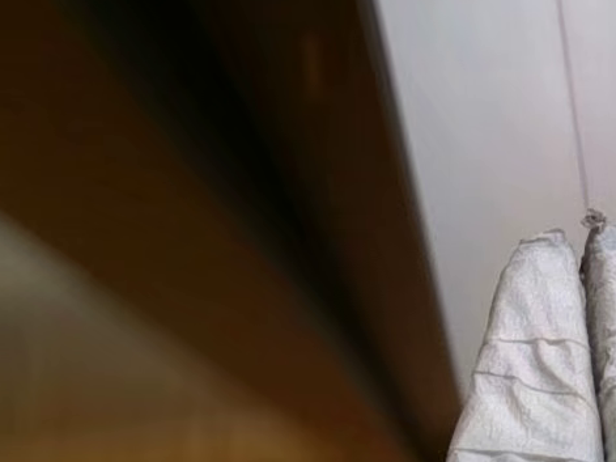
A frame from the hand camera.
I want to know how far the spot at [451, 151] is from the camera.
Around 141cm.

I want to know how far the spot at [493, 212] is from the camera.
Around 136cm.

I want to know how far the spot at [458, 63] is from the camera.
Around 147cm.

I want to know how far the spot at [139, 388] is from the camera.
Around 133cm.

